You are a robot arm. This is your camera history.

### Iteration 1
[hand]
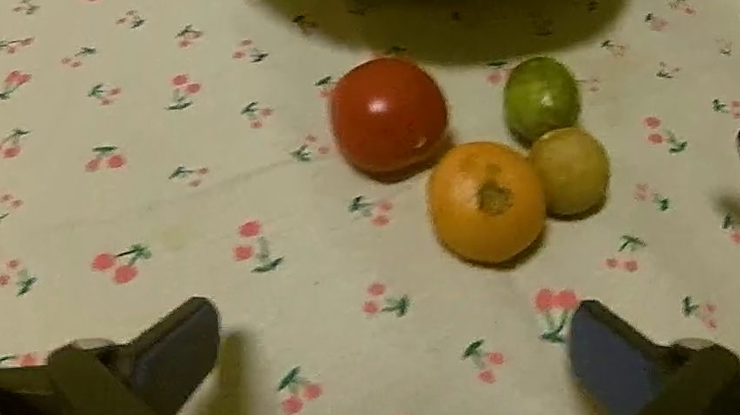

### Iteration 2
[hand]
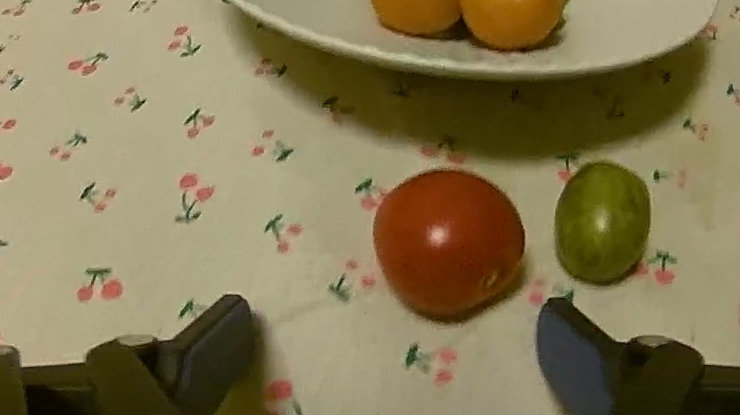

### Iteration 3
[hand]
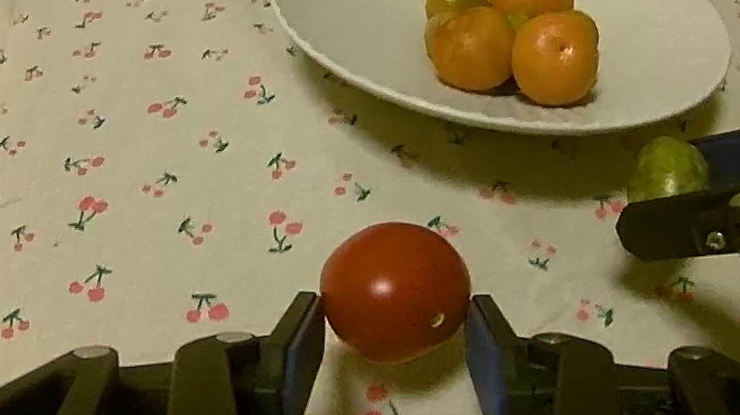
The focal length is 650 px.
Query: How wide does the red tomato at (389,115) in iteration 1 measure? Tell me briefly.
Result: 1.4 inches or so.
